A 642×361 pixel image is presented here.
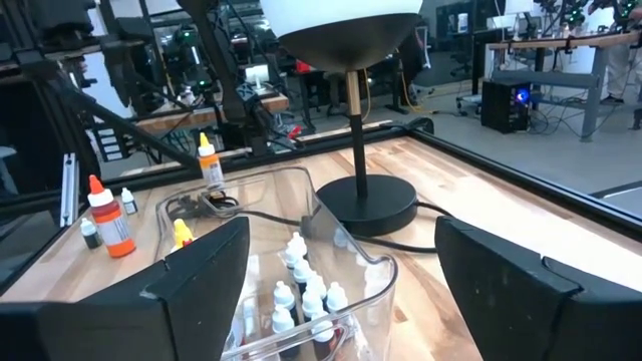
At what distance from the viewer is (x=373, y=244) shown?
40.5 cm

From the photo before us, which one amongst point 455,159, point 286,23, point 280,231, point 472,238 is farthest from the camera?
point 455,159

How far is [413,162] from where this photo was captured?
64.1 cm

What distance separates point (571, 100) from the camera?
11.243 ft

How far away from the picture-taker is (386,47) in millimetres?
373

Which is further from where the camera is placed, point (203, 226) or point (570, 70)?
point (570, 70)

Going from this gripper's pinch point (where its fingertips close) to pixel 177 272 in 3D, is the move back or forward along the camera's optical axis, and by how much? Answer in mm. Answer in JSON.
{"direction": "back", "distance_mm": 41}

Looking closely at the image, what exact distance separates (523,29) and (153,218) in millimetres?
3693

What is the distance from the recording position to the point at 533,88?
3327 mm

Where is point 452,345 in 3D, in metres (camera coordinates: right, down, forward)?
(0.106, 0.131, 0.260)

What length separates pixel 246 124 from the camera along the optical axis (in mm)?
727

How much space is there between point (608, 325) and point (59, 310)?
78mm

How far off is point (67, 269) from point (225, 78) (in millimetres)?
419

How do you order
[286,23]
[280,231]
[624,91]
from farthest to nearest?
[624,91], [280,231], [286,23]

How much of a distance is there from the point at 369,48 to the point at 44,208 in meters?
0.738

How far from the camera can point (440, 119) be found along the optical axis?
405.2 cm

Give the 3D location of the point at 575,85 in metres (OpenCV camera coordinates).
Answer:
(2.215, -0.837, 2.815)

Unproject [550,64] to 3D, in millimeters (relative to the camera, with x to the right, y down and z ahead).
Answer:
(2387, -1220, 3367)

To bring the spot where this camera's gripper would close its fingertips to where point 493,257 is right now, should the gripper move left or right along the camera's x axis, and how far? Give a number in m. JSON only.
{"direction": "right", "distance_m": 0.032}

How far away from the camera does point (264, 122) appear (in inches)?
28.67

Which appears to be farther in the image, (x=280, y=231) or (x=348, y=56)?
(x=280, y=231)

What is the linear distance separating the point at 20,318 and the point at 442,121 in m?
4.262

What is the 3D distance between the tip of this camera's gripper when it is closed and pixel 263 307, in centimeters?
25.2

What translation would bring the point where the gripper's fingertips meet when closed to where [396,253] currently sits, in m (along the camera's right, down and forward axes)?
(0.078, 0.065, 0.274)

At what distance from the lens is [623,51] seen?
3.072 meters

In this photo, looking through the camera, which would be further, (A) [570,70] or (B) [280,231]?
(A) [570,70]

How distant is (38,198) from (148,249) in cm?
42.3
